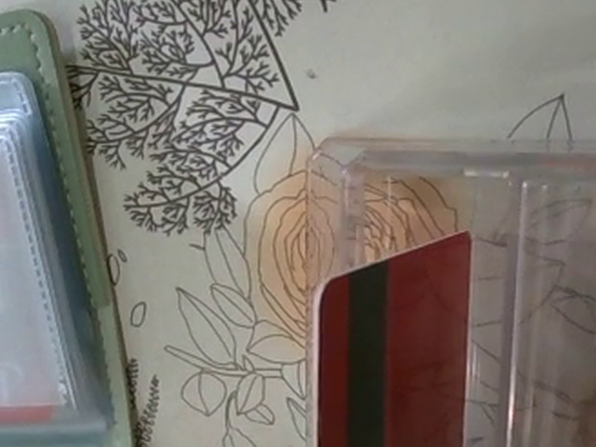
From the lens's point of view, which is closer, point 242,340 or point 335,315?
point 335,315

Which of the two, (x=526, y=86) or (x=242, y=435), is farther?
(x=242, y=435)

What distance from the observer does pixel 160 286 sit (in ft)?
0.466

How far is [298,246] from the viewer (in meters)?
0.133

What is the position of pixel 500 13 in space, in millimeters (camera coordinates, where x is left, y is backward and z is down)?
(-34, -118, -35)

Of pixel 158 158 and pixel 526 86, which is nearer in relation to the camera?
pixel 526 86

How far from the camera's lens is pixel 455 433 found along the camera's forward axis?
4.39 inches

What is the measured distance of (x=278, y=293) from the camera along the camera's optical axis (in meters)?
0.135

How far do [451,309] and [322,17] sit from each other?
56mm

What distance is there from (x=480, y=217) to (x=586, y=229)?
0.018 meters

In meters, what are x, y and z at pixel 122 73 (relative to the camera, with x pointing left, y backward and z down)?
(0.033, -0.140, -0.028)

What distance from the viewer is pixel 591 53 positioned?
114 mm

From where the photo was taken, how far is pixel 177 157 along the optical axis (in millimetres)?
138

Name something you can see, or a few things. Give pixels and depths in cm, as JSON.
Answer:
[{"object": "red credit card", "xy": [393, 386], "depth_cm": 9.2}]

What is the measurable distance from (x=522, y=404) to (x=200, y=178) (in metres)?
0.073

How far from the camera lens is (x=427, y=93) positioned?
0.403 ft

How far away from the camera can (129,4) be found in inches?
5.42
